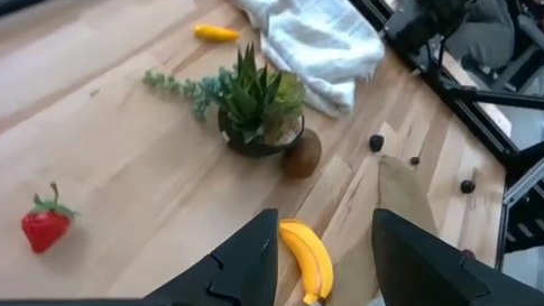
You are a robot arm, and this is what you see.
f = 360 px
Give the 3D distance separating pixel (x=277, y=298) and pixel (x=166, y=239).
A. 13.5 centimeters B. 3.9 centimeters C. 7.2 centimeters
A. 13.5 centimeters
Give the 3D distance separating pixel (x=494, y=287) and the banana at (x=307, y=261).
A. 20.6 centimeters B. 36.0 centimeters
B. 36.0 centimeters
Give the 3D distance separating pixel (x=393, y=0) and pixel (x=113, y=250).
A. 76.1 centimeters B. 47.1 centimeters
A. 76.1 centimeters
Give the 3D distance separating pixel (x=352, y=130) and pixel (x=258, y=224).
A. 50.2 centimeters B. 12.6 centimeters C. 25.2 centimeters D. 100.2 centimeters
A. 50.2 centimeters
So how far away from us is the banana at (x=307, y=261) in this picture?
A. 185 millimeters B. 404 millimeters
B. 404 millimeters
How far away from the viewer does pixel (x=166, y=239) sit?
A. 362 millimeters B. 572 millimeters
A. 362 millimeters
